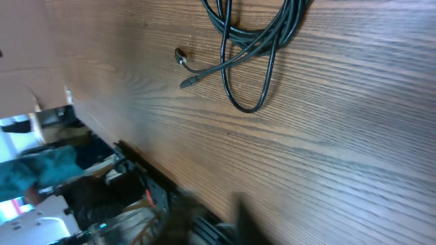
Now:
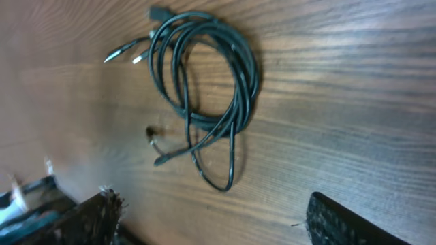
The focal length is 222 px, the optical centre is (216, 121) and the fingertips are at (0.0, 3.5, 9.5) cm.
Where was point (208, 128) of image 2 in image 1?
[244, 44]
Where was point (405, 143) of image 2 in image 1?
out of view
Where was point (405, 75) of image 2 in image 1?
out of view
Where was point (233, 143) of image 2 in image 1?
[272, 58]
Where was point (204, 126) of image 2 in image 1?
[240, 42]
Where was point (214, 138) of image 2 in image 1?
[249, 54]
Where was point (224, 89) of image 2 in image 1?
[271, 0]
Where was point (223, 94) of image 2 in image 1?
[269, 5]
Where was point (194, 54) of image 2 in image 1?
out of view
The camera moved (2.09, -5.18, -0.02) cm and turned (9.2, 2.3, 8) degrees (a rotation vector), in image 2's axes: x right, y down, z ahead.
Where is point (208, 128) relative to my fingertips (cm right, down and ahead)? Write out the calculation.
In image 1: (244, 44)
Lens distortion: small
Without the rotation = (244, 44) rotated by (-9.2, -2.3, -8) degrees = (226, 80)
Disparity in y = 80 − 128 = -48 px
Pixels from centre = 80 − 121 = -41 px
Depth = (focal length × move down − pixels from centre × move ahead) / disparity = (222 × (-5.18) − (-41) × (-0.02)) / (-48) = (-1149.96 − 0.82) / (-48) = -1150.78 / (-48) = 24.0 cm
Right of the camera = (x − centre x) × depth / focal length = (208 − 216) × 24.0 / 222 = -0.9 cm
Down from the camera = (y − centre y) × depth / focal length = (128 − 121) × 24.0 / 222 = 0.8 cm
Offset = (right, down, depth) − fingertips = (-0.9, 0.8, 24.0) − (0.0, 3.5, 9.5) = (-0.9, -2.7, 14.5) cm
Would closing now pinch that exact spot? no
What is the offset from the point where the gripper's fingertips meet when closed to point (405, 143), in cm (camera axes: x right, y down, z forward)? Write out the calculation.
In image 1: out of view, so can't triangulate
Estimated depth ≈ 14.0 cm
Right of the camera ≈ 12.1 cm
Down from the camera ≈ 1.4 cm
Offset = (right, down, depth) − fingertips = (12.1, 1.4, 14.0) − (0.0, 3.5, 9.5) = (12.1, -2.1, 4.5) cm
Would closing now pinch that exact spot? no
